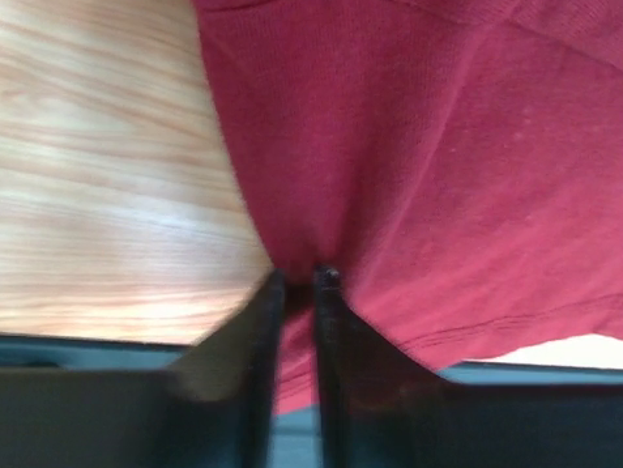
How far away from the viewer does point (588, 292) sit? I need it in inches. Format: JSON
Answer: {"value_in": 7.7}
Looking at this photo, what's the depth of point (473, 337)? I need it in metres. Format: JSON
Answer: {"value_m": 0.203}
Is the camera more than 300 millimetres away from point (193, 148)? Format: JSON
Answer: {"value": false}
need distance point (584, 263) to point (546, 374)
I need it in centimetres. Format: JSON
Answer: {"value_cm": 11.1}
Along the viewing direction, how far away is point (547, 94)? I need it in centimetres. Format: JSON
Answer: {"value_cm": 11.4}
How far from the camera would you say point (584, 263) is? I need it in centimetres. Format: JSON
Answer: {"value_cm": 17.5}
